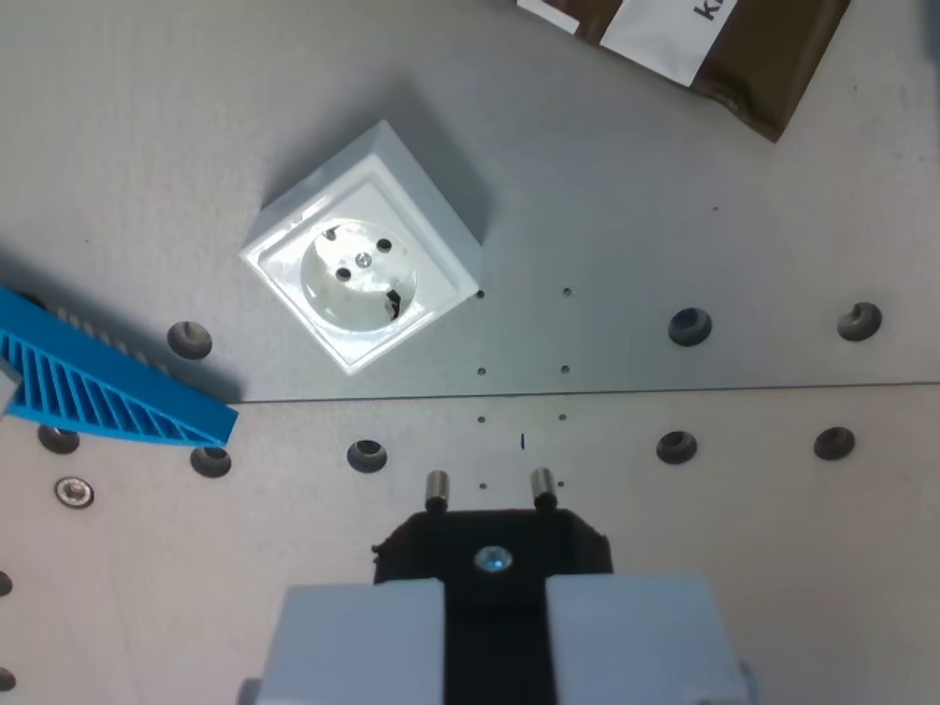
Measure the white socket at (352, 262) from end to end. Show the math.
Real span ~ 7.0 cm
Edges: (291, 309), (443, 195)
Apparent span = sqrt((443 - 291)**2 + (309 - 195)**2) = 190 px
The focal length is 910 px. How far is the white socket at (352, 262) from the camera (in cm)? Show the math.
Distance = focal length * real span / apparent span = 910 * 7.0 / 190 = 33.5 cm
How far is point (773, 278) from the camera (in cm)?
36.9
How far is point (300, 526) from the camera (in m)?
0.422
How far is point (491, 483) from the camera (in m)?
0.413
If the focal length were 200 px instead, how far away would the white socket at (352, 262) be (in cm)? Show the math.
Distance = focal length * real span / apparent span = 200 * 7.0 / 190 = 7.4 cm
